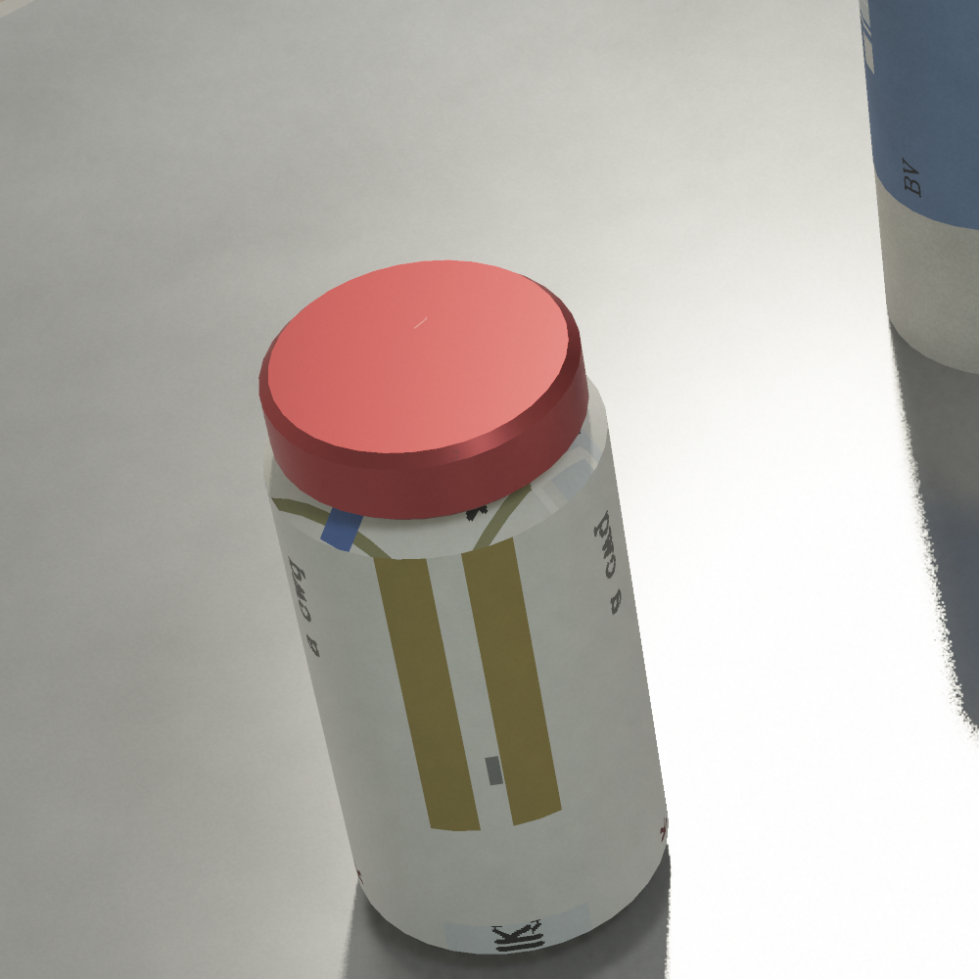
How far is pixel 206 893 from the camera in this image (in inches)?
28.99

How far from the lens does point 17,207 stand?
92.0cm

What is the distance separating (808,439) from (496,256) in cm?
10.3

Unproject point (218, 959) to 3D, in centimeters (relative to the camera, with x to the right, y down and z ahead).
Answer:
(-5.2, 9.0, 72.3)

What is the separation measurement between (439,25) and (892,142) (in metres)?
0.190

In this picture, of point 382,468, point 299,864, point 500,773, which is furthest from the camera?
point 299,864

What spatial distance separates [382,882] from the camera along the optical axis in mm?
708

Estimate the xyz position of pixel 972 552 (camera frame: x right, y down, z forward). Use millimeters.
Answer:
(100, 13, 780)

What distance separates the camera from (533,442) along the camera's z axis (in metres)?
0.637

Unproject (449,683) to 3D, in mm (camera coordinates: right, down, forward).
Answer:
(-7, 34, 660)

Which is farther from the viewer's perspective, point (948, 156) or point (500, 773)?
point (948, 156)

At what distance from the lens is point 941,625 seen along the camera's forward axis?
0.765m

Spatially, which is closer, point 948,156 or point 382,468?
point 382,468

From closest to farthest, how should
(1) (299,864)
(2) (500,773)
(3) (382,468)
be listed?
(3) (382,468), (2) (500,773), (1) (299,864)

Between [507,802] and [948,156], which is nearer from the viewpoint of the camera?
[507,802]

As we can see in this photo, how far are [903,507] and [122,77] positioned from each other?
26.6cm

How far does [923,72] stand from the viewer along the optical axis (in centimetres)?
77.5

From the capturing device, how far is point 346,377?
25.54 inches

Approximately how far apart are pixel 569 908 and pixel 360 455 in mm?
113

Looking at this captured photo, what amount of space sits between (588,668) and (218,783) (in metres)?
0.117

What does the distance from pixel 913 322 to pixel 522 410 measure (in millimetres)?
211

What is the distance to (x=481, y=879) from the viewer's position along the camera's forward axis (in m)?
0.693

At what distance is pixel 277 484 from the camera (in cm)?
65.8
